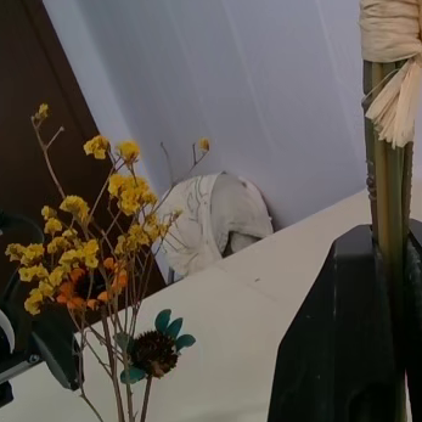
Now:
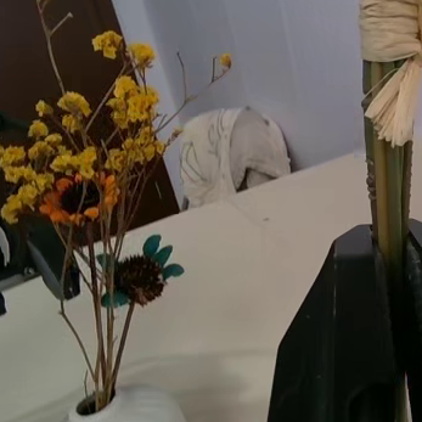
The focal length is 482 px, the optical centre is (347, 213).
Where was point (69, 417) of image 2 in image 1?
out of view
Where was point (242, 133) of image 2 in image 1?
[222, 197]
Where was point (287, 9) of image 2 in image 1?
[253, 77]
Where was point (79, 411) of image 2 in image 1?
out of view
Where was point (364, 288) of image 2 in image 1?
on the gripper
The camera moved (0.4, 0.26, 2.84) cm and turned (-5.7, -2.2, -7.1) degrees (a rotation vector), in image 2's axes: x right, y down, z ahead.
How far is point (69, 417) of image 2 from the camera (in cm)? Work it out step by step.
Same point in image 1: out of view, so can't triangulate
Depth: about 24.4 cm
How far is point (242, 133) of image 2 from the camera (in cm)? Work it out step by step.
Same point in image 1: (222, 197)
Lens distortion: small
With the camera's turn undone = (222, 197) rotated by (5.7, 2.2, 7.1) degrees = (246, 135)
Disparity in x = 246 - 242 = 4 px, too small to triangulate
Depth: about 129.8 cm
